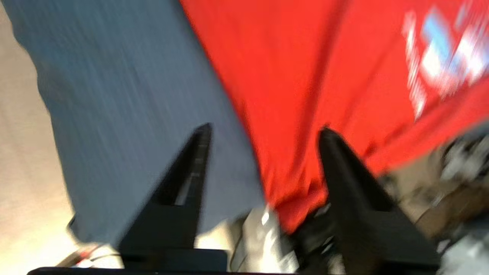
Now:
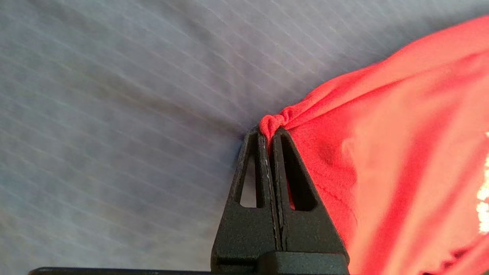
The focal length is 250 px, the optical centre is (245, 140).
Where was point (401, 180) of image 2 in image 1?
[318, 58]
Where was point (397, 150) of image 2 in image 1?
[310, 35]
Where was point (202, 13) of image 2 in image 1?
out of view
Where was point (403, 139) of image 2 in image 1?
[314, 27]
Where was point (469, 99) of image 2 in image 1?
out of view
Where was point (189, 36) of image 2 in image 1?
out of view
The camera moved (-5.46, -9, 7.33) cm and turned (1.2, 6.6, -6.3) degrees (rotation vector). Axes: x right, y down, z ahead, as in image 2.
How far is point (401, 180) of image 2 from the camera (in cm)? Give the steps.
Match in image 1: (318, 58)
Lens distortion: small
Corrected for the turn = (318, 58) rotated by (-1.2, -6.6, 6.3) degrees = (295, 73)
Parallax in y = 73 - 180 = -107 px
Pixels from centre = 73 - 140 = -67 px
Depth = (focal length * move down - pixels from centre * move ahead) / parallax = (250 * (-9) - (-67) * 7.33) / (-107) = (-2250 - (-491.11)) / (-107) = -1758.89 / (-107) = 16.4 cm
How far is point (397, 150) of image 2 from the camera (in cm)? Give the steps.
Match in image 1: (310, 35)
Lens distortion: small
Corrected for the turn = (310, 35) rotated by (-1.2, -6.6, 6.3) degrees = (290, 50)
Parallax in x = 290 - 397 = -107 px
Pixels from centre = 290 - 245 = 45 px
Depth = (focal length * move right - pixels from centre * move ahead) / parallax = (250 * (-5.46) - 45 * 7.33) / (-107) = (-1365 - 329.85) / (-107) = -1694.85 / (-107) = 15.8 cm
